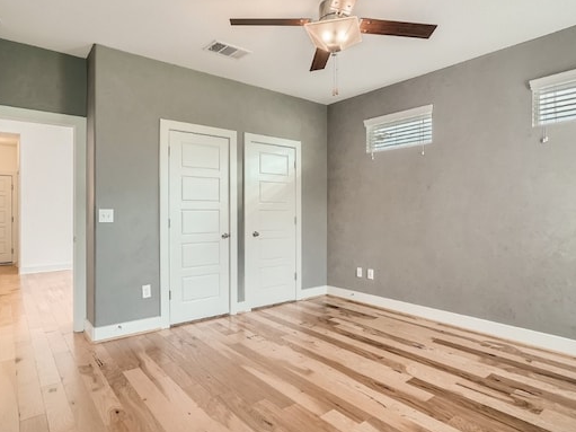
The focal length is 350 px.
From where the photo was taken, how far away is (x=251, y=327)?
11.9 feet

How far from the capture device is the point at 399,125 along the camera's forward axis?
423 centimetres

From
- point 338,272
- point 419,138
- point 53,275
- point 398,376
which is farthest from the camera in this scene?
point 53,275

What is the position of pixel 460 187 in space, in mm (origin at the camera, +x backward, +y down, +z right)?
(-3675, -296, 1795)

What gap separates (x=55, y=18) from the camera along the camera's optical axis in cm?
274

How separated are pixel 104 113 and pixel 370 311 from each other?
11.7 ft

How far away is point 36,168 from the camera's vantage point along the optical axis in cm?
723

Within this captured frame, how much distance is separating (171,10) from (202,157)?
4.98 feet

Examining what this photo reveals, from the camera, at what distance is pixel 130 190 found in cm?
338

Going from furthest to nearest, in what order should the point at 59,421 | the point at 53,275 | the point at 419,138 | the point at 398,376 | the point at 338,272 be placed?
the point at 53,275 > the point at 338,272 > the point at 419,138 > the point at 398,376 > the point at 59,421

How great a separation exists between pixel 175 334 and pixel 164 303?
35 cm

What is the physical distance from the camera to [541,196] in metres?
3.14

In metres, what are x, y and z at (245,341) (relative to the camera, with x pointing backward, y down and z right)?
(-3.24, 1.15, -0.40)

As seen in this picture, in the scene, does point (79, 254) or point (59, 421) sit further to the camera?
point (79, 254)

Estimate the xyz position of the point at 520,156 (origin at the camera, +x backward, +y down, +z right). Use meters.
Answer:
(-3.26, -0.55, 2.14)

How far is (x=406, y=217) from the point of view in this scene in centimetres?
414

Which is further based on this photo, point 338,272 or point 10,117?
point 338,272

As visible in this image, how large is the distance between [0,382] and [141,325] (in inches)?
45.9

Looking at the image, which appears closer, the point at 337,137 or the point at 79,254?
the point at 79,254

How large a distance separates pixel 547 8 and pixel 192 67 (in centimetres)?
319

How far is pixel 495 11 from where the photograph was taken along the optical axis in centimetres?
271

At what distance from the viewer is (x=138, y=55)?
341 centimetres

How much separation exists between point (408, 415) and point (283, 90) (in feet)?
12.4
